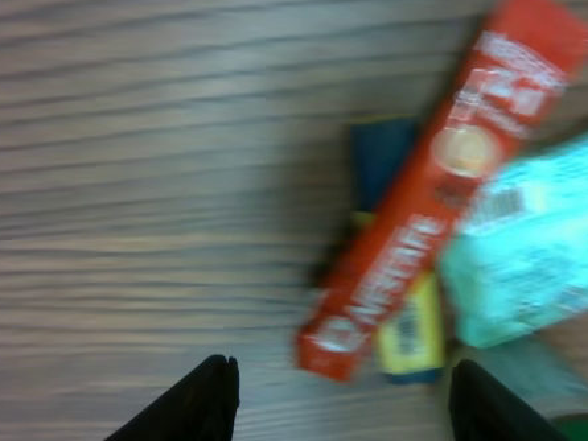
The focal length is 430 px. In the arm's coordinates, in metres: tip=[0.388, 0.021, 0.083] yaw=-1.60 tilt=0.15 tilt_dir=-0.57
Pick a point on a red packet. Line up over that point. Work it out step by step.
Red packet: pixel (537, 41)
Spot straight below the gripper: (330, 242)
Error right in the picture ≈ 0.064 m
Error up in the picture ≈ 0.077 m
Picture right, in the arm's axes = (cos(yaw), sin(yaw)) = (cos(-1.60), sin(-1.60)) = (-0.029, -1.000)
Picture up, in the arm's axes = (-sin(yaw), cos(yaw)) = (1.000, -0.029)
Move = error right × picture right + error up × picture up = 0.064 × (-0.029, -1.000) + 0.077 × (1.000, -0.029) = (0.075, -0.066) m
Target = tip + move = (0.388, 0.021) + (0.075, -0.066) = (0.463, -0.045) m
Length of the move = √(0.075² + (-0.066)²) = 0.100 m
Lined up before the move (within 0.02 m)? 0.100 ≥ 0.02, so no
